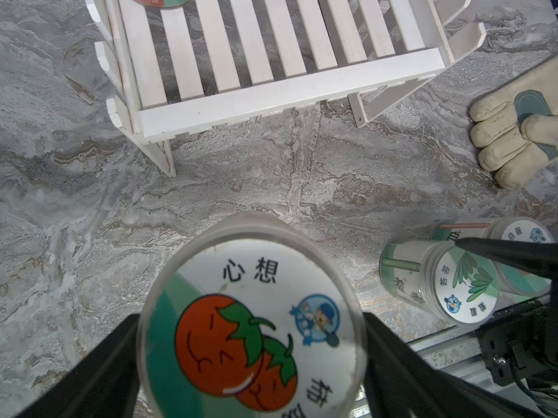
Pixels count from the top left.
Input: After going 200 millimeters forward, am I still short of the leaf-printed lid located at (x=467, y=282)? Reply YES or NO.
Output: NO
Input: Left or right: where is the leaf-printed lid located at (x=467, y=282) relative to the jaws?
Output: right
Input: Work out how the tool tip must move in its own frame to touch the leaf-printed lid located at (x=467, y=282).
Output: 232 millimeters right; 103 millimeters down; 122 millimeters forward
